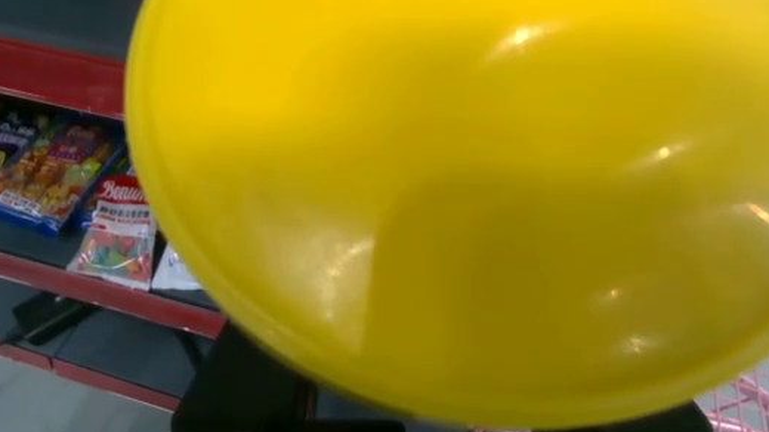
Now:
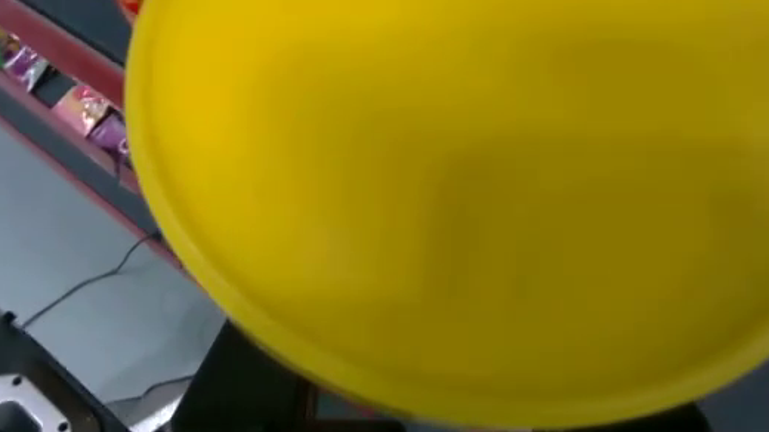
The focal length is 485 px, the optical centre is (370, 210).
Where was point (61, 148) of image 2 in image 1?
out of view
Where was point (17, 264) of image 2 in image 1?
out of view
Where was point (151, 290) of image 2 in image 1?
[18, 408]
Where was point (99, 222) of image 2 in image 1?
out of view
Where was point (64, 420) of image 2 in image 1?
out of view
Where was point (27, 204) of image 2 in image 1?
out of view
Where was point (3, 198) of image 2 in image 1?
out of view
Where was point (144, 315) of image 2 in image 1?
out of view
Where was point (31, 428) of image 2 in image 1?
out of view
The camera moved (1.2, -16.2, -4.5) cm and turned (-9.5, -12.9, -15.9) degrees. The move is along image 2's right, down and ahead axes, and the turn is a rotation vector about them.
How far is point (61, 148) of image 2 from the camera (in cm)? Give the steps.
Match in image 1: out of view, so can't triangulate
Depth by eye ≈ 137.3 cm
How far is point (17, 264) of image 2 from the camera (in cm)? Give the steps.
Match in image 1: out of view, so can't triangulate
Depth by eye ≈ 131.2 cm
